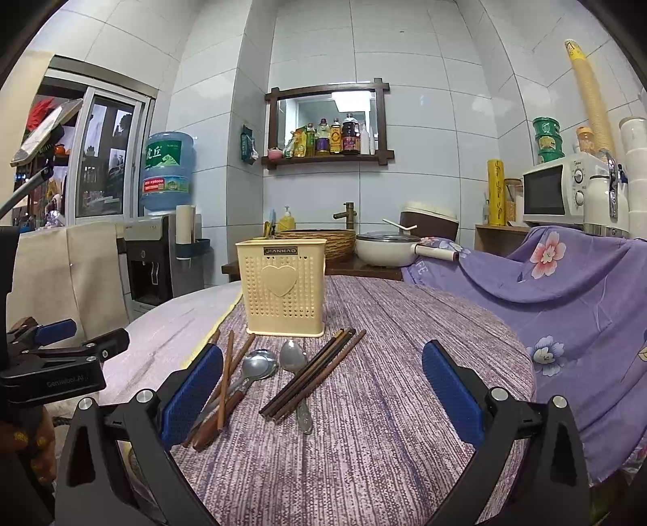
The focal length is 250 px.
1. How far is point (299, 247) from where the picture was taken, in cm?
Roughly 36.8 cm.
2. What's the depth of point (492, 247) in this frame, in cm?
Roughly 119.3 cm.
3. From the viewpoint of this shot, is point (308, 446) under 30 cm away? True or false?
True.
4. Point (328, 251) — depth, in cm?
Roughly 104.0 cm.
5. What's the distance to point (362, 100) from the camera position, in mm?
Roughly 1234 mm.
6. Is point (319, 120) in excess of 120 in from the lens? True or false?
False.
